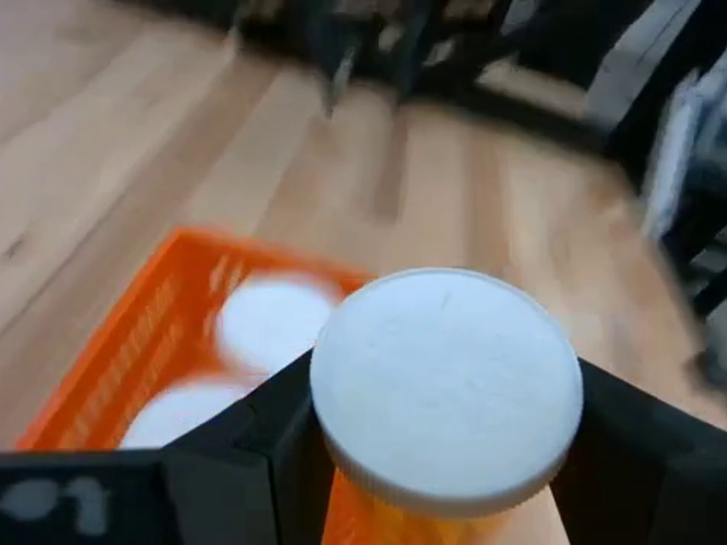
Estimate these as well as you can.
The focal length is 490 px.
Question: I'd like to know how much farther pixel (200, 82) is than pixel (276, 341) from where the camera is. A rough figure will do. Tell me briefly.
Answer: About 11 in further away.

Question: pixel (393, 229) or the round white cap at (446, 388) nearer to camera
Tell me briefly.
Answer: Going with the round white cap at (446, 388).

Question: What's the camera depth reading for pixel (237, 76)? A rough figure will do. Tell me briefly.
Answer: Around 18 in.

